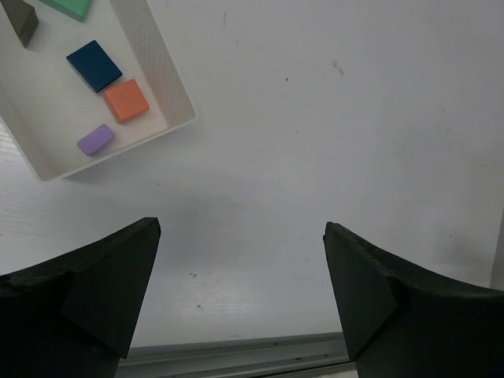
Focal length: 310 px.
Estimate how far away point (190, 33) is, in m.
0.33
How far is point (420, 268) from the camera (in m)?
0.09
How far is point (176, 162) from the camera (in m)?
0.34
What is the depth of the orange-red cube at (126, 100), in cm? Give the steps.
Actual span ≈ 3.2 cm
Edge pixels: (109, 109), (141, 93)
Span in pixels = √((141 - 109)² + (109 - 93)²) = 36 px
Distance = focal length × actual span / span in pixels = 310 × 3.2 / 36 = 27.6 cm
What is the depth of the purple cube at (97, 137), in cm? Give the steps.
Actual span ≈ 3.2 cm
Edge pixels: (81, 150), (110, 129)
Span in pixels = √((110 - 81)² + (150 - 129)²) = 36 px
Distance = focal length × actual span / span in pixels = 310 × 3.2 / 36 = 27.6 cm
